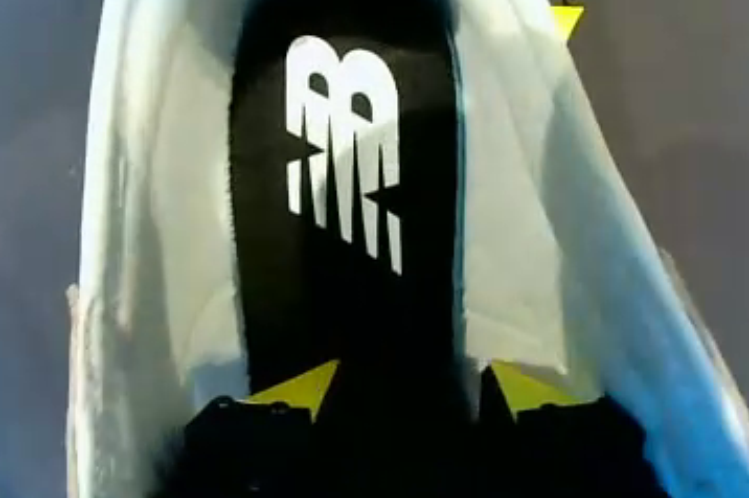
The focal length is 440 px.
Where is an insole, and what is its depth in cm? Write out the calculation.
Location: (342, 107)
Edge pixels: (238, 290), (456, 277)
Apparent span = √((456 - 238)² + (290 - 277)²) = 218 px
Physical span ≈ 5.7 cm
Distance from the camera = focal length · physical span / apparent span = 440 · 5.7 / 218 = 11.5 cm
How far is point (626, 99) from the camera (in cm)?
14.2
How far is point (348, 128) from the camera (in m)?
0.105
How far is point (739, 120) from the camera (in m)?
0.139
